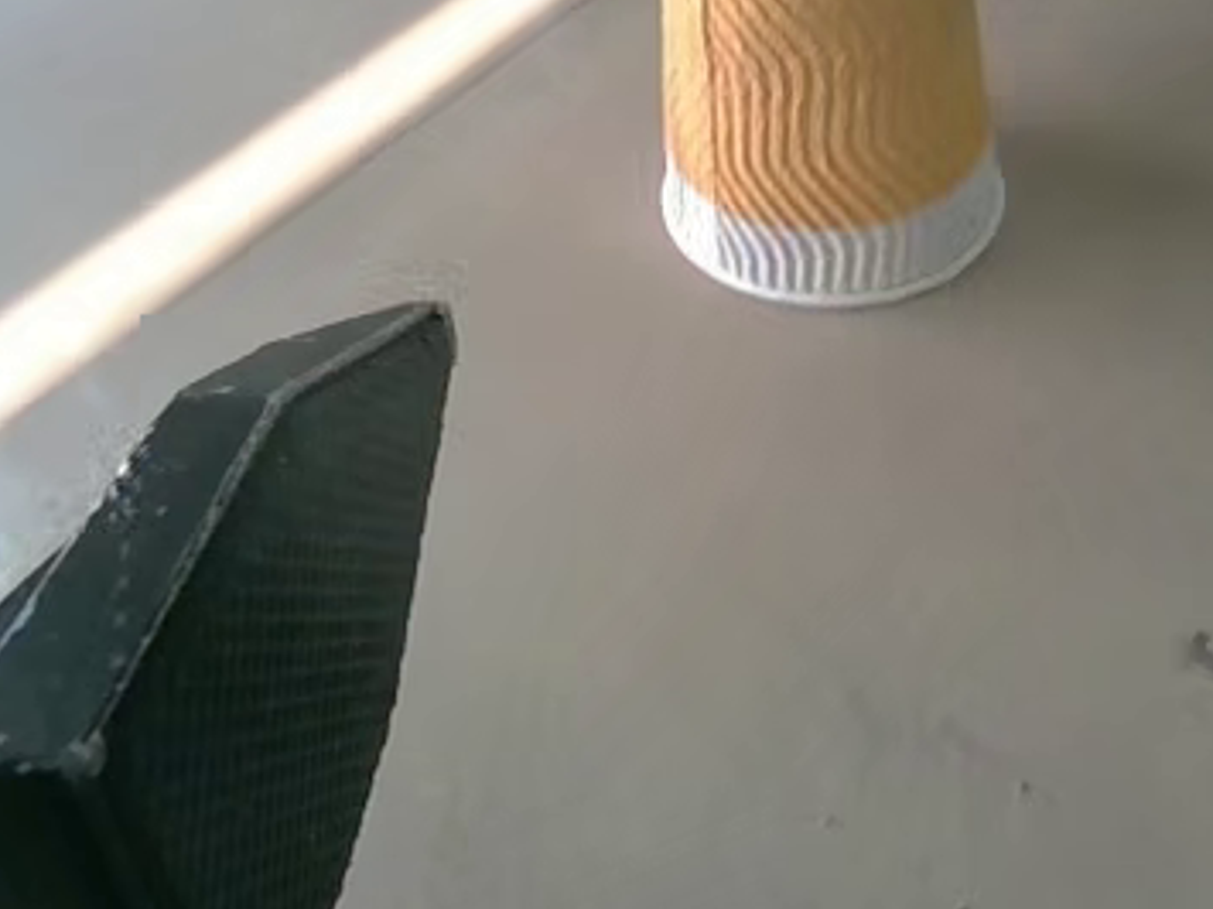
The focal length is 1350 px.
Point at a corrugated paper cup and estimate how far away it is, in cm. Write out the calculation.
Position in the image: (832, 131)
Edges: (664, 38), (978, 33)
Apparent size = √((978 − 664)² + (38 − 33)²) = 314 px
True size ≈ 6.1 cm
Depth = focal length × true size ÷ apparent size = 1350 × 6.1 ÷ 314 = 26.2 cm
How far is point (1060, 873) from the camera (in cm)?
18.2
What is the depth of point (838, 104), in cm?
24.8
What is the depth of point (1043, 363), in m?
0.252
